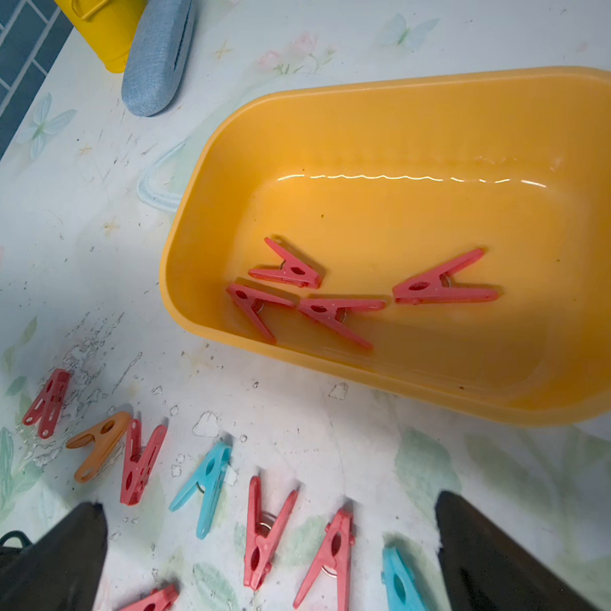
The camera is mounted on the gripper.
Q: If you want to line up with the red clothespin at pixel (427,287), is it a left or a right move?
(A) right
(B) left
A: (A)
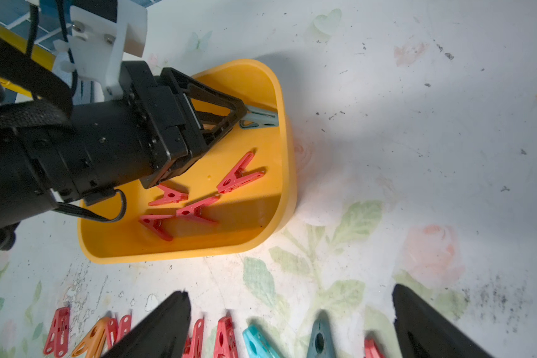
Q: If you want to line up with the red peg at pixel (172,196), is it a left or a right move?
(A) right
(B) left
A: (B)
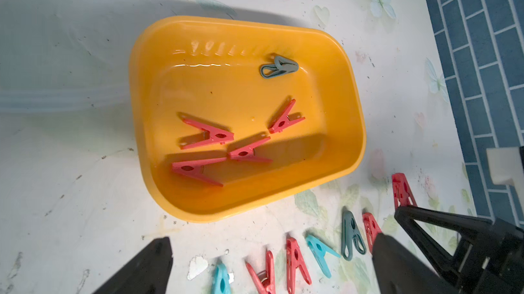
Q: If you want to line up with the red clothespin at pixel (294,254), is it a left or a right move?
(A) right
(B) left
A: (A)
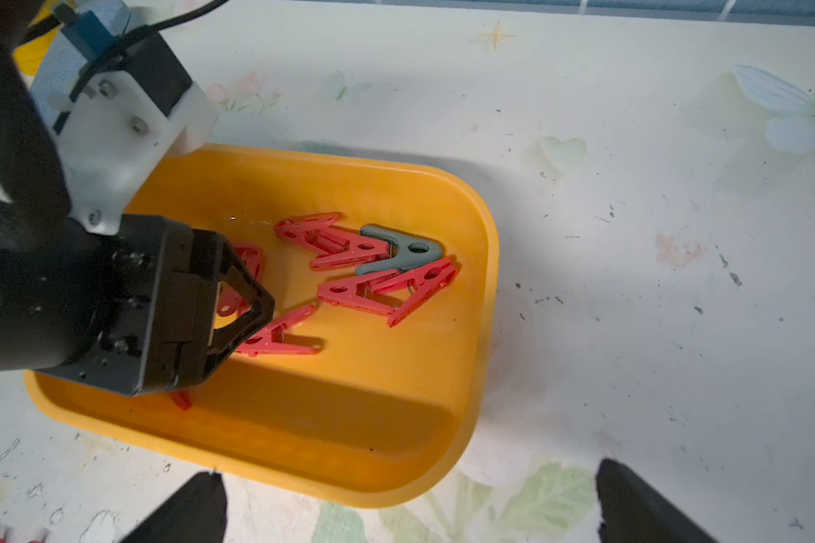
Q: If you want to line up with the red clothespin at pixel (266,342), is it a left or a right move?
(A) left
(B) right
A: (A)
